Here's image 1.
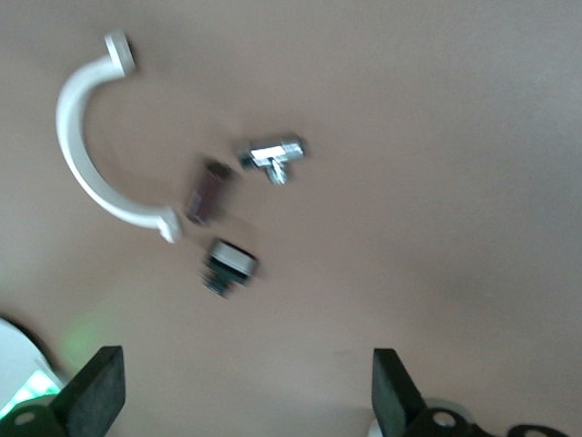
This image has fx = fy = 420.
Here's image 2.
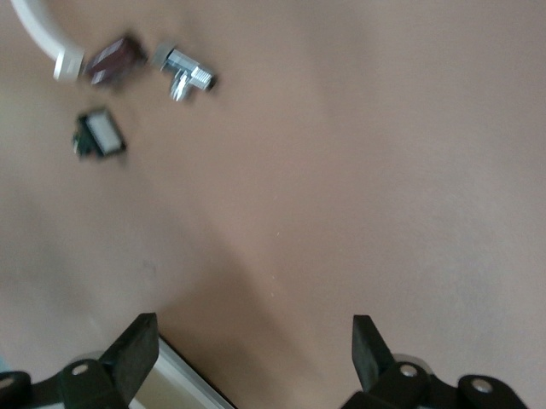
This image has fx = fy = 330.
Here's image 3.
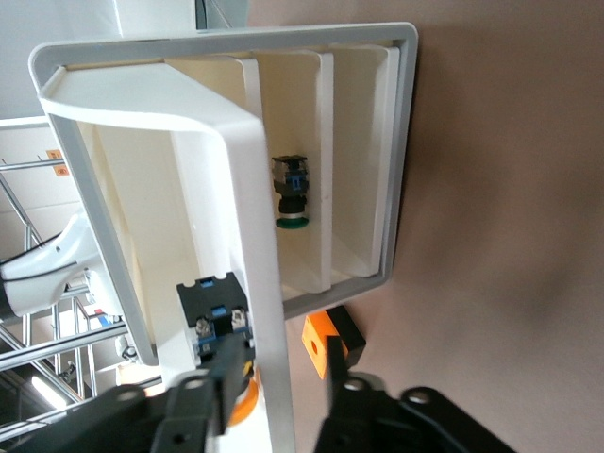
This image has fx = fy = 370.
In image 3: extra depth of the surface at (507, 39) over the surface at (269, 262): 9.9 centimetres
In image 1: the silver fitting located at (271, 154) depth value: 37.6 centimetres
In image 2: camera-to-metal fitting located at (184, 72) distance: 29.9 centimetres
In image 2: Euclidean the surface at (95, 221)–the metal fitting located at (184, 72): 25.6 centimetres
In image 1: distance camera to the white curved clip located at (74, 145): 40.9 centimetres
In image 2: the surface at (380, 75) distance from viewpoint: 26.6 centimetres
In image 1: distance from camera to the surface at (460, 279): 43.1 centimetres
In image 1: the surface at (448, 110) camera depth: 35.4 centimetres
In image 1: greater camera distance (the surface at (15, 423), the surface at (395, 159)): the surface at (395, 159)
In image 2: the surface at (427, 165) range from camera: 28.2 centimetres
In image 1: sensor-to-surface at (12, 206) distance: 47.2 centimetres
